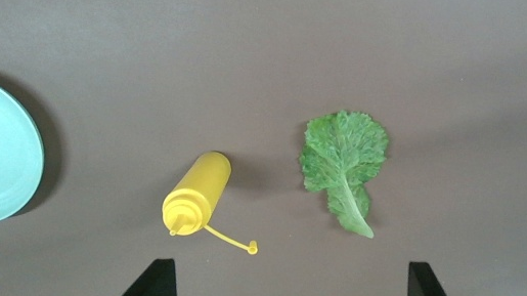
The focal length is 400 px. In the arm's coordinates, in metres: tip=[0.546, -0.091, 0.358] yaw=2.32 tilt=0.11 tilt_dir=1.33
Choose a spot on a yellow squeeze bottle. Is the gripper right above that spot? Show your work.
Yellow squeeze bottle: pixel (188, 207)
Where the gripper would land: (294, 116)
Offset right in the picture: about -0.103 m
Offset up in the picture: about -0.059 m
Picture right, in the arm's axes = (cos(yaw), sin(yaw)) = (cos(2.32), sin(2.32)) = (-0.681, 0.732)
Picture up, in the arm's axes = (-sin(yaw), cos(yaw)) = (-0.732, -0.681)
Move = offset right * picture right + offset up * picture up = -0.103 * (-0.681, 0.732) + (-0.059) * (-0.732, -0.681) = (0.113, -0.035) m
New position = tip + move = (0.546, -0.091) + (0.113, -0.035) = (0.659, -0.126) m
Length of the move = sqrt(0.113^2 + (-0.035)^2) = 0.118 m
Lined up (within 0.02 m)? 0.118 >= 0.02, so no
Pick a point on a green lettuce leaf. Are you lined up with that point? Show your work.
Green lettuce leaf: pixel (343, 155)
Where the gripper would land: (294, 116)
Offset right in the picture: about 0.062 m
Offset up in the picture: about -0.049 m
Picture right, in the arm's axes = (cos(yaw), sin(yaw)) = (cos(2.32), sin(2.32)) = (-0.681, 0.732)
Picture up, in the arm's axes = (-sin(yaw), cos(yaw)) = (-0.732, -0.681)
Move = offset right * picture right + offset up * picture up = 0.062 * (-0.681, 0.732) + (-0.049) * (-0.732, -0.681) = (-0.006, 0.079) m
New position = tip + move = (0.546, -0.091) + (-0.006, 0.079) = (0.540, -0.012) m
Length of the move = sqrt((-0.006)^2 + 0.079^2) = 0.079 m
Lined up (within 0.02 m)? 0.079 >= 0.02, so no
